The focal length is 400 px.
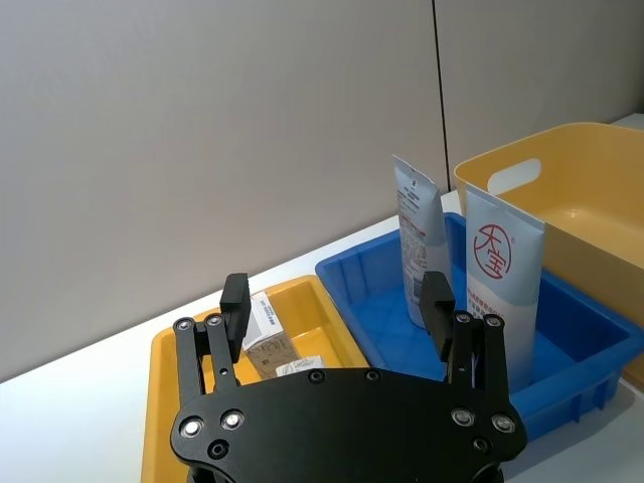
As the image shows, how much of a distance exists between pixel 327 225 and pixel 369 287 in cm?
16.9

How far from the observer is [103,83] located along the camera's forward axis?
0.393m

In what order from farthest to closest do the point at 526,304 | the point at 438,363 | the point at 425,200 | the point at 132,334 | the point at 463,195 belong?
1. the point at 132,334
2. the point at 463,195
3. the point at 438,363
4. the point at 425,200
5. the point at 526,304

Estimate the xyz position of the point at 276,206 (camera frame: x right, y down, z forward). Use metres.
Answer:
(-0.062, -0.049, 0.551)

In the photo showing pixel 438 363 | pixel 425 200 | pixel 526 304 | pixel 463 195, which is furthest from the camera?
pixel 463 195

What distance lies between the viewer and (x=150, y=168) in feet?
1.481

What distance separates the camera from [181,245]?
0.513 m

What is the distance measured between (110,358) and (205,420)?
44.1 cm

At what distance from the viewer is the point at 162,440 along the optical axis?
0.303 metres

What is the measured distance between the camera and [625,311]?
0.945ft

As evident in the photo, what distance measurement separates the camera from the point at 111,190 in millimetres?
443

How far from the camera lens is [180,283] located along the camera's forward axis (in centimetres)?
53.7

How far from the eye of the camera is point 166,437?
311 millimetres

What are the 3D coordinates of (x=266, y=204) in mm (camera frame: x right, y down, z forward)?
(-75, -51, 543)

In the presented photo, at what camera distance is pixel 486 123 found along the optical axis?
64.0 cm

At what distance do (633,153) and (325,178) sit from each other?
0.370 m

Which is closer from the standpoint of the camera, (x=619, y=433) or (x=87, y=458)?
(x=619, y=433)

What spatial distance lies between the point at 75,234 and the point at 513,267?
44.7 centimetres

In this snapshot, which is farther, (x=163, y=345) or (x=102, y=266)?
(x=102, y=266)

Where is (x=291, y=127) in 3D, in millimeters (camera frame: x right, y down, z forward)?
(-38, -147, 508)

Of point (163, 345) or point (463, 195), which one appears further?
point (463, 195)

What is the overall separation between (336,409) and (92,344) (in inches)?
20.08

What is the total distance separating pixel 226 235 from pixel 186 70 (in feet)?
0.689
